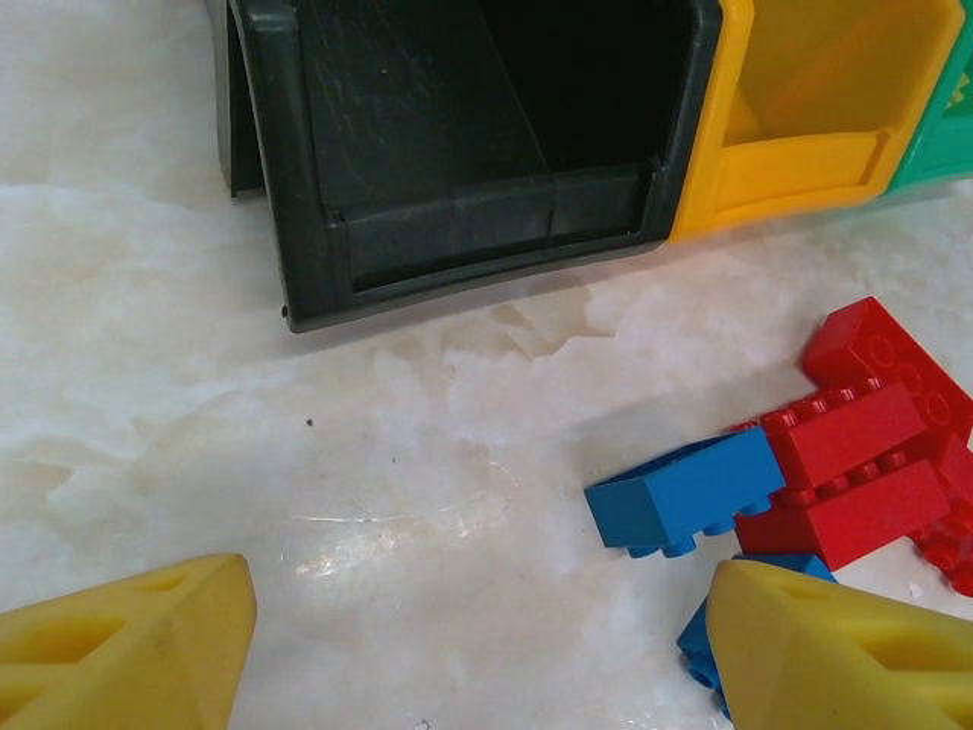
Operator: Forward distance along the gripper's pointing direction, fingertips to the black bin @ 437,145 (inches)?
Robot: 5.7
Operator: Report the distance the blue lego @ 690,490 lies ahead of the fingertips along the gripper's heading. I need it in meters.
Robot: 0.064
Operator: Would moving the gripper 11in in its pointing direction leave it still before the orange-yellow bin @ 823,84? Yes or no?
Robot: No
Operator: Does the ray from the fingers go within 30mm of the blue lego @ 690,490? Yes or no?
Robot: No
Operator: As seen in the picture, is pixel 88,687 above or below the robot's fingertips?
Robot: Below
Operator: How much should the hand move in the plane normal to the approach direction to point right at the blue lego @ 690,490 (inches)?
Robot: right: 2.3, then down: 1.2
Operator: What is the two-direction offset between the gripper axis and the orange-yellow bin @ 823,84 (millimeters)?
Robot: right: 140, then up: 71
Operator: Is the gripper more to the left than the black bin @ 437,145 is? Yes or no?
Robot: No
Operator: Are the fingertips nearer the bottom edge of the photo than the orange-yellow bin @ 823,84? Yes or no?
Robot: Yes
